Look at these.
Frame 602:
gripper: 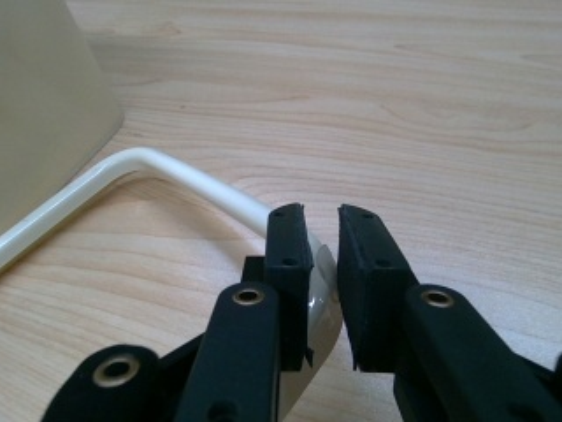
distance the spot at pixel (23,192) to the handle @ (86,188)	33 millimeters
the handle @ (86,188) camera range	206 millimeters
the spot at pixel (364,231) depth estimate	88 millimeters
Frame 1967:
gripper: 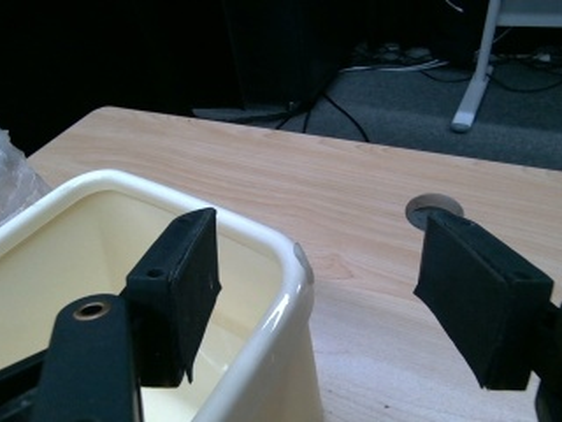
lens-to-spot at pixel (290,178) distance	414 millimeters
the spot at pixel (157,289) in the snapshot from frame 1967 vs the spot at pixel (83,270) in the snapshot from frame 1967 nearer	the spot at pixel (157,289) in the snapshot from frame 1967
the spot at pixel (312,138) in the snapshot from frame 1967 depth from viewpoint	459 millimeters
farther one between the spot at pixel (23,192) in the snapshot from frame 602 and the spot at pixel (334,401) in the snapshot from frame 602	the spot at pixel (23,192) in the snapshot from frame 602
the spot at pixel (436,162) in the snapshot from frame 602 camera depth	189 millimeters
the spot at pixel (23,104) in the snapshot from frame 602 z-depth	190 millimeters
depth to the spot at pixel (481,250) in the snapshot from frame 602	158 millimeters
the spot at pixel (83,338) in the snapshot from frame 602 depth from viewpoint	164 millimeters
